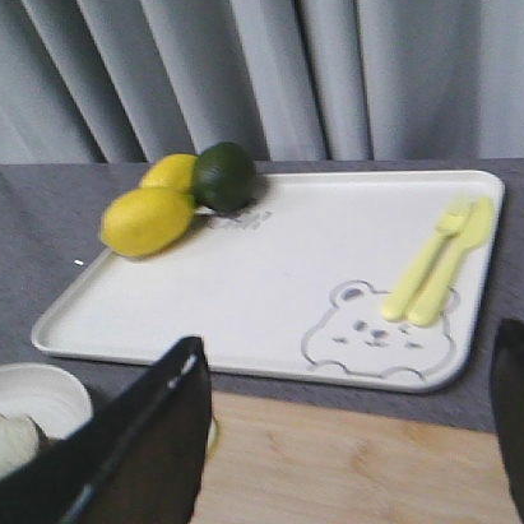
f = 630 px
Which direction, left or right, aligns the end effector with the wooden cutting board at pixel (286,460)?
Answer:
left
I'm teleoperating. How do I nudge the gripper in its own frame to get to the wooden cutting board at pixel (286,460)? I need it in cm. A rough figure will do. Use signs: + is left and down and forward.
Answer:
4, 21, 21
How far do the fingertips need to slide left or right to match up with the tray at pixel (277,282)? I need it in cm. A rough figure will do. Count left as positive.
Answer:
6
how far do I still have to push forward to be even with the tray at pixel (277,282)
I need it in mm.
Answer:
392
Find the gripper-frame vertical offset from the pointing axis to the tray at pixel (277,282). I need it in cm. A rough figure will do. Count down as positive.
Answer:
19
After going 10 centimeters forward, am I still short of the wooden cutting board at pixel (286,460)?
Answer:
yes
